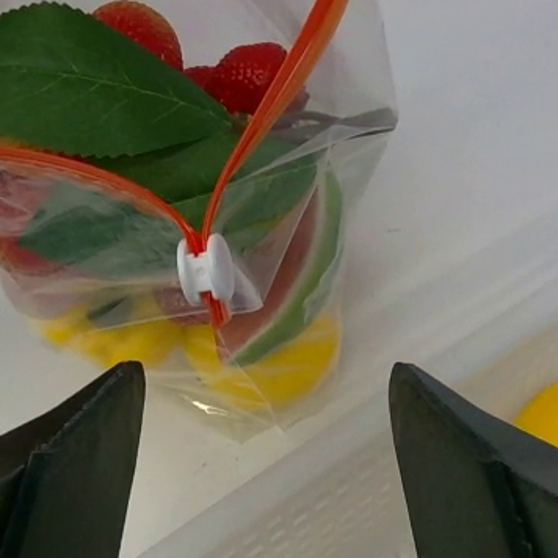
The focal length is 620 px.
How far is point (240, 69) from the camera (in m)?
0.221
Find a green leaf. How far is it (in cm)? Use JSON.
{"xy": [54, 80], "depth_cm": 15.5}
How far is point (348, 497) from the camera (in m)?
0.244
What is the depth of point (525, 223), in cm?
40.1
